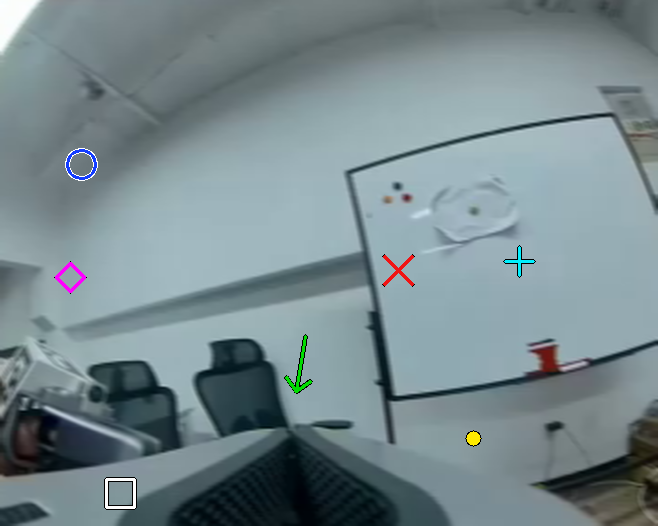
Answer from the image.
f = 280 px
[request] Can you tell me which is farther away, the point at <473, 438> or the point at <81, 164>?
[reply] It would be the point at <81, 164>.
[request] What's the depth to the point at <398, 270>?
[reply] About 99 cm from the camera.
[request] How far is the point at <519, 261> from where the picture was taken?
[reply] Depth: 87 cm.
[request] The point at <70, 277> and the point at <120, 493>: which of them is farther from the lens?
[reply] Probably the point at <70, 277>.
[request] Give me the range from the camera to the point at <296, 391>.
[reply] Looks like 146 cm.
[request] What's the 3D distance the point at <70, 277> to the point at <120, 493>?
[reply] Just about 303 cm.
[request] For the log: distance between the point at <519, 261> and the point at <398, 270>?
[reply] Around 43 cm, point to point.
